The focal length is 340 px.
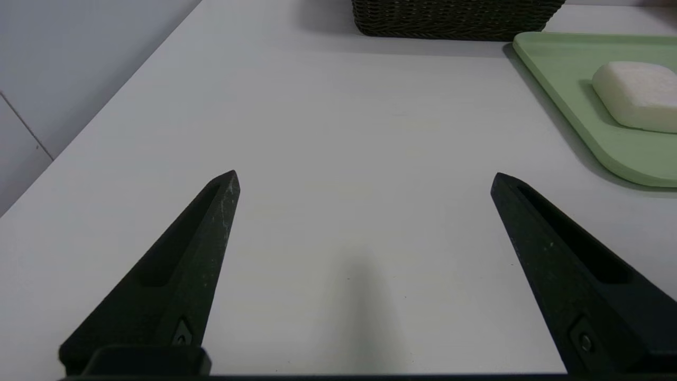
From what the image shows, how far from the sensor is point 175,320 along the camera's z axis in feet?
0.234

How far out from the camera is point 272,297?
187mm

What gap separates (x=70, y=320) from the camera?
17.6 cm

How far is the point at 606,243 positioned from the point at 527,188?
0.524 feet

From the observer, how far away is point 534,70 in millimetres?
360

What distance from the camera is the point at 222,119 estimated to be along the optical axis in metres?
0.303

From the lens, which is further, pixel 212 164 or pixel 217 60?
pixel 217 60

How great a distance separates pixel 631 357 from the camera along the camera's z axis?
64 mm

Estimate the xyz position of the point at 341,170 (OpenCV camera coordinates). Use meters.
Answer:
(0.003, -0.017, 0.259)

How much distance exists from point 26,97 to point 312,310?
271 mm

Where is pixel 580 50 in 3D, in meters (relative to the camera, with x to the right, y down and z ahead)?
(0.300, -0.176, 0.417)

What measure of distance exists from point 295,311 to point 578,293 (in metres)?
0.136

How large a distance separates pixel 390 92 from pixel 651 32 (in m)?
0.408

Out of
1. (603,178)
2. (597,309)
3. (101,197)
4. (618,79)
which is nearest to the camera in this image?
(597,309)

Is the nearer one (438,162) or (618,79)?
(438,162)

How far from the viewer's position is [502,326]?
0.177 meters

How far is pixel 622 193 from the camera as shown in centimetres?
24.6

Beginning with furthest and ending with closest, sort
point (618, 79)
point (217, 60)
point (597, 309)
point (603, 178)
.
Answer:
point (217, 60), point (618, 79), point (603, 178), point (597, 309)

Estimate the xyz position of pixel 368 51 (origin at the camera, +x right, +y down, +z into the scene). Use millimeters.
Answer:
(37, -168, 405)

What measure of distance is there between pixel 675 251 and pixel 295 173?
0.824ft

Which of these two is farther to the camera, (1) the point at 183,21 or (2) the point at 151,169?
(1) the point at 183,21

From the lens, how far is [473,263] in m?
0.203

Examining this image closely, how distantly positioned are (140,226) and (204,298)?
0.161 m
